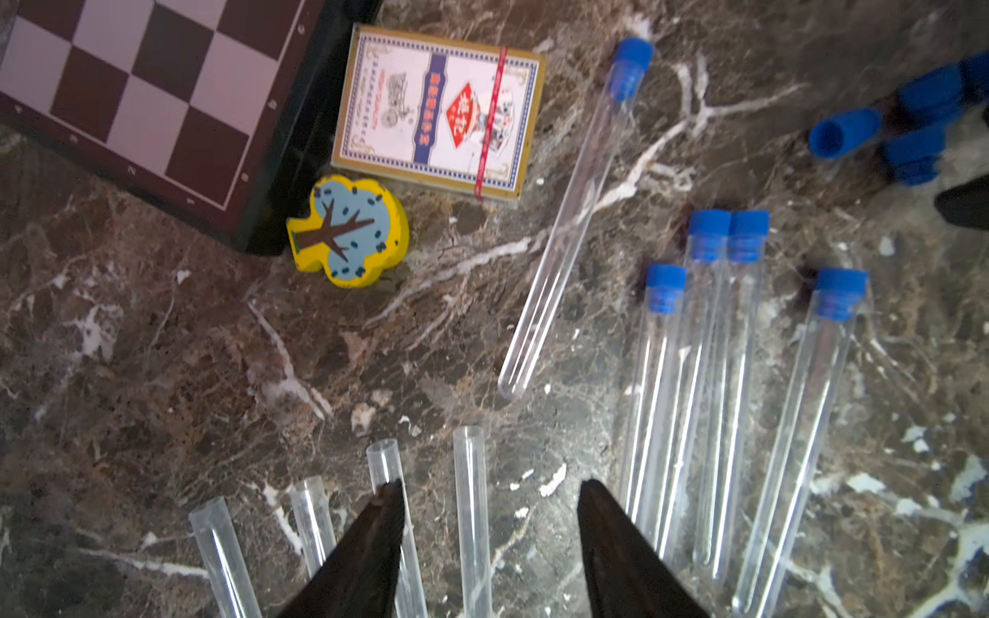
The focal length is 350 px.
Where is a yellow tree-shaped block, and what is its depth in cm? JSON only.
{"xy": [348, 233], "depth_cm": 16.3}
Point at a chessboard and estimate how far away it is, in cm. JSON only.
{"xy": [134, 97], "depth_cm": 15.6}
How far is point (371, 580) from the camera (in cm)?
7.1
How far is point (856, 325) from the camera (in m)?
0.16
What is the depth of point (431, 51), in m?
0.15
